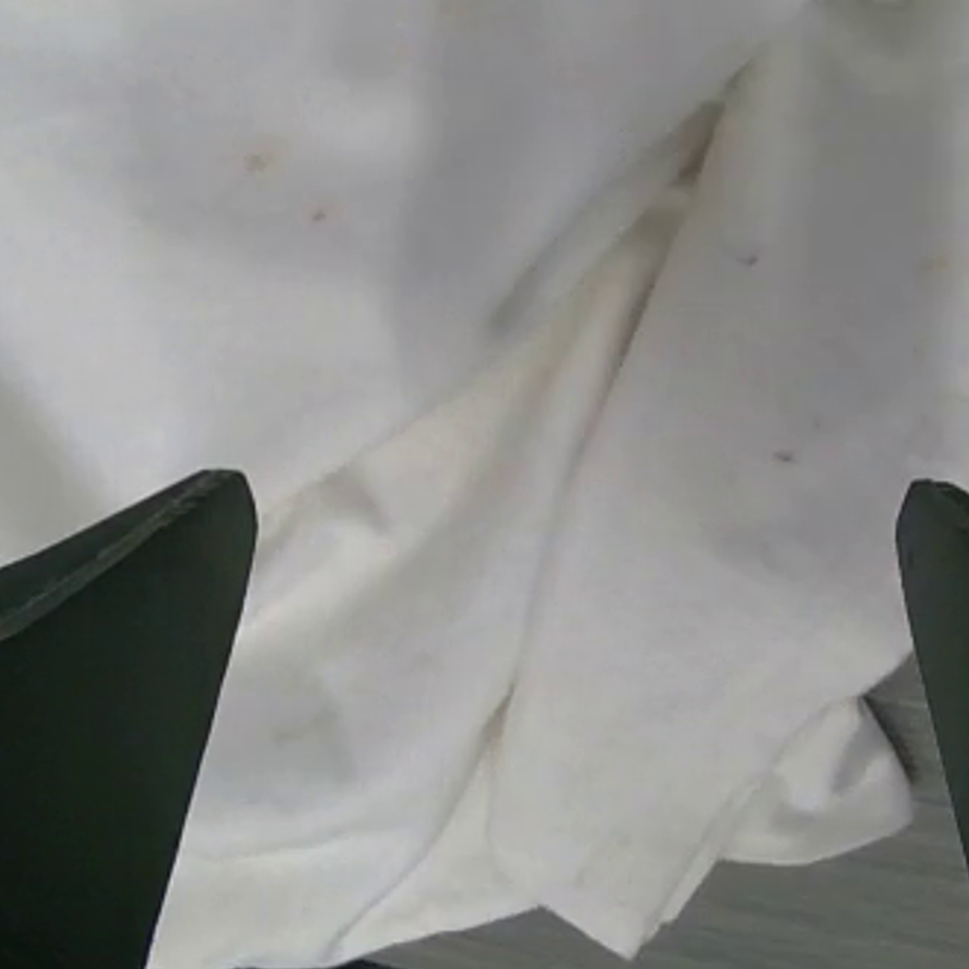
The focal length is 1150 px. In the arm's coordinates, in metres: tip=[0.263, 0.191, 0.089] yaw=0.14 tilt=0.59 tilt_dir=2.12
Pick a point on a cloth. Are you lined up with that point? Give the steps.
Cloth: at (600, 160)
Where the gripper would land: (678, 333)
Offset right in the image ~ -0.016 m
Offset up in the image ~ 0.032 m
Image right, in the arm's axes = (cos(yaw), sin(yaw)) = (cos(0.14), sin(0.14)) = (0.990, 0.140)
Image up, in the arm's axes = (-sin(yaw), cos(yaw)) = (-0.140, 0.990)
Move = offset right * image right + offset up * image up = -0.016 * (0.990, 0.140) + 0.032 * (-0.140, 0.990) = (-0.020, 0.029) m
Goal = tip + move = (0.263, 0.191) + (-0.020, 0.029) = (0.243, 0.220) m
Distance to move = sqrt((-0.020)**2 + 0.029**2) = 0.035 m
Lined up (within 0.02 m)? 0.035 >= 0.02, so no
